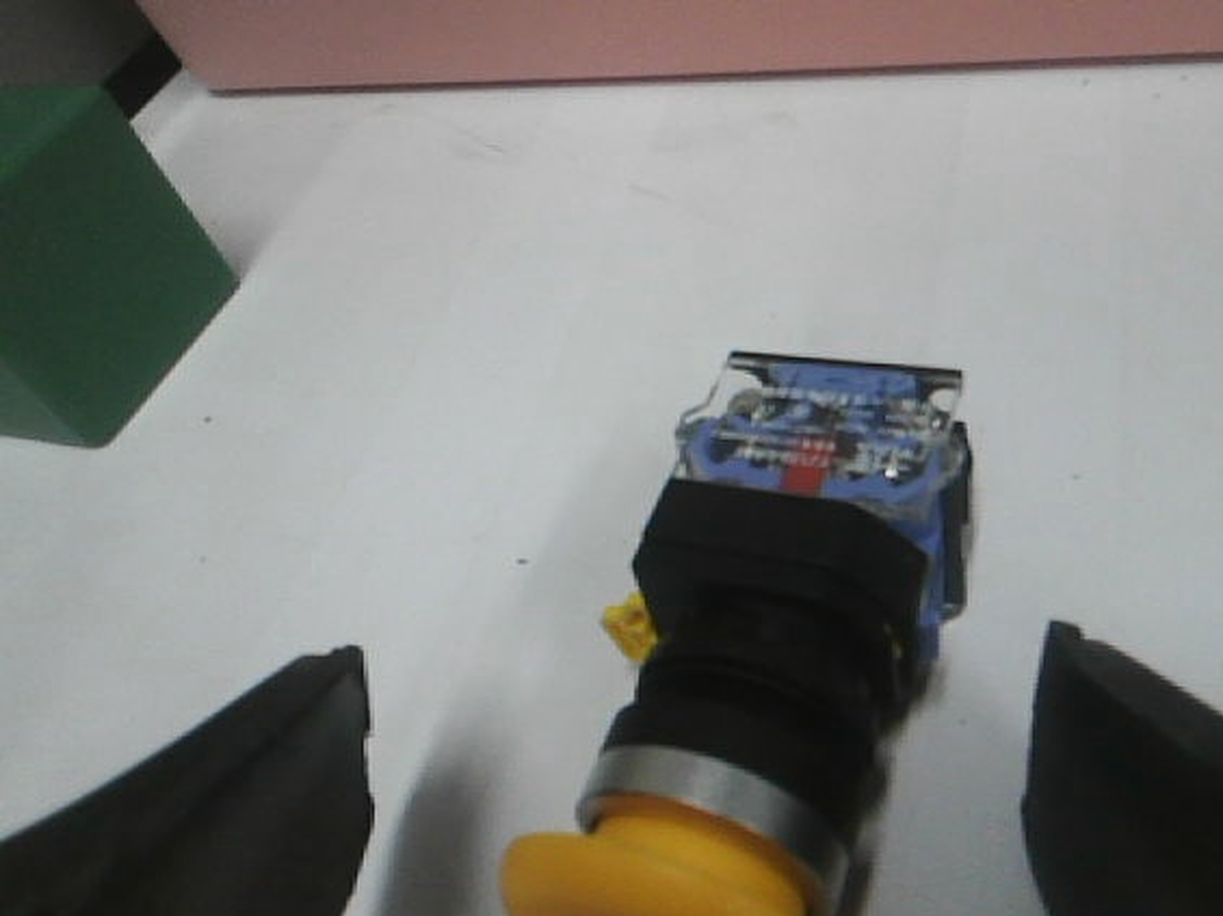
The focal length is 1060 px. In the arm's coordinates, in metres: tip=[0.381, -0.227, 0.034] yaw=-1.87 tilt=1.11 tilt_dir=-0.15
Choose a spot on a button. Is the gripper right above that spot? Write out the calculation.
Button: at (758, 715)
Spot straight below the gripper: (690, 779)
Error right in the image ~ 0.009 m
Error up in the image ~ 0.001 m
Image right, in the arm's axes = (cos(yaw), sin(yaw)) = (cos(-1.87), sin(-1.87)) = (-0.295, -0.956)
Image up, in the arm's axes = (-sin(yaw), cos(yaw)) = (0.956, -0.295)
Move = error right * image right + error up * image up = 0.009 * (-0.295, -0.956) + 0.001 * (0.956, -0.295) = (-0.002, -0.009) m
Target = tip + move = (0.381, -0.227) + (-0.002, -0.009) = (0.379, -0.236) m
Distance to move = sqrt((-0.002)**2 + (-0.009)**2) = 0.009 m
Lined up (within 0.02 m)? 0.009 < 0.02, so yes
